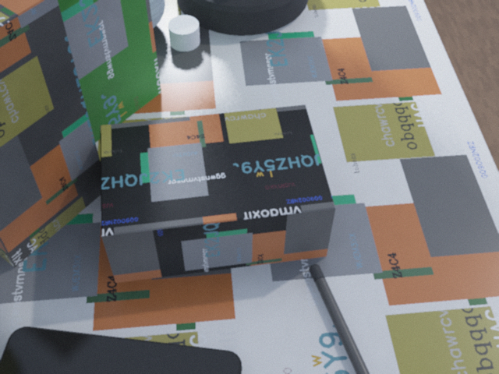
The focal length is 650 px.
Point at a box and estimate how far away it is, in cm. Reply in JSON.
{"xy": [213, 193], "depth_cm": 45.0}
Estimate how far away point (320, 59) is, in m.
0.634
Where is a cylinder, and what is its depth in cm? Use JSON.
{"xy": [184, 33], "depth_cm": 62.4}
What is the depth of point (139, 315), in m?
0.461
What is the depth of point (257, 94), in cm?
60.2
